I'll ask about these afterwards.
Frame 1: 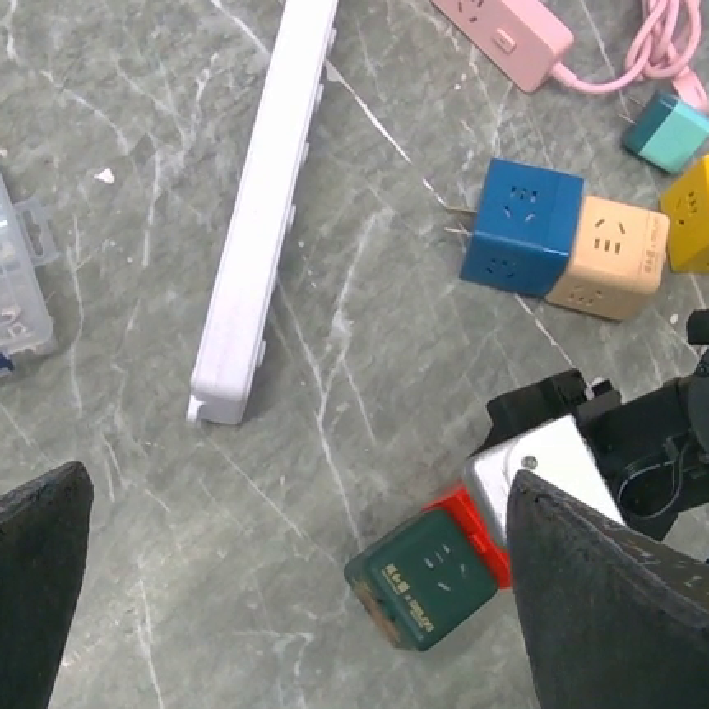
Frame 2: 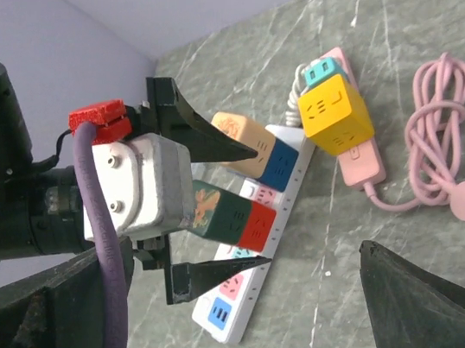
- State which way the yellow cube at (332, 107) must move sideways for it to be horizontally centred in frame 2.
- left
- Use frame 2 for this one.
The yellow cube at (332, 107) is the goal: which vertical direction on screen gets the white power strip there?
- up
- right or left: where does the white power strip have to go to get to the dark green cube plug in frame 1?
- right
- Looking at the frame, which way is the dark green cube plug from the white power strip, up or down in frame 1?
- down
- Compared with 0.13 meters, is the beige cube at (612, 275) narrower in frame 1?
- yes
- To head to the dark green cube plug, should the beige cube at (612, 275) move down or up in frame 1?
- down
